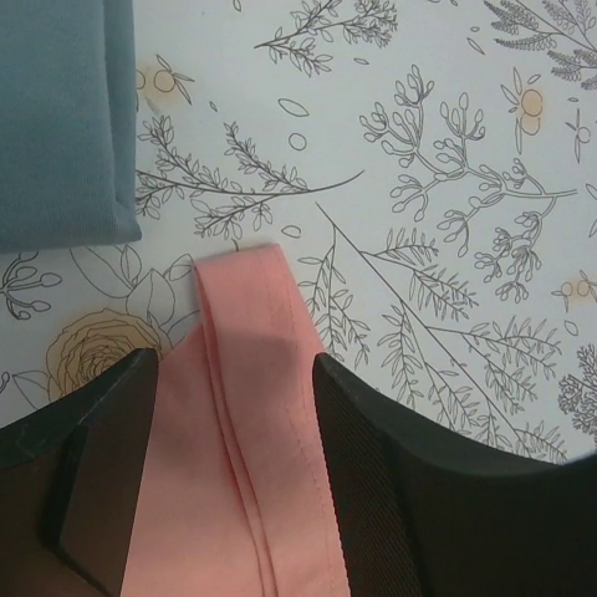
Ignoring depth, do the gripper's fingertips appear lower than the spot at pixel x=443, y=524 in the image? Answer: Nope.
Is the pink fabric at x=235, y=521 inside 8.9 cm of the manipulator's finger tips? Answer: Yep.
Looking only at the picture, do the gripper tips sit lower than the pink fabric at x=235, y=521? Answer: Nope.
